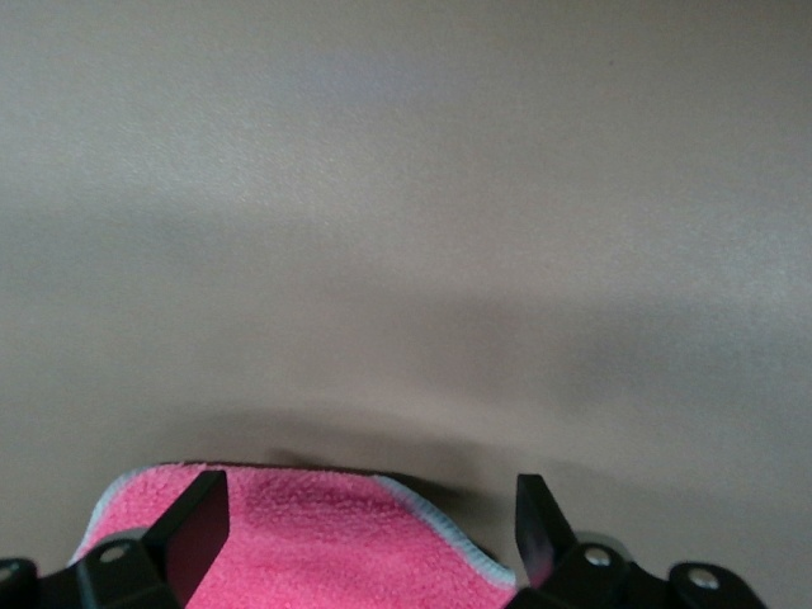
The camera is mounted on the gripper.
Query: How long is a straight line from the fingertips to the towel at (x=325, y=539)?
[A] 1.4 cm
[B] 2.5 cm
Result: B
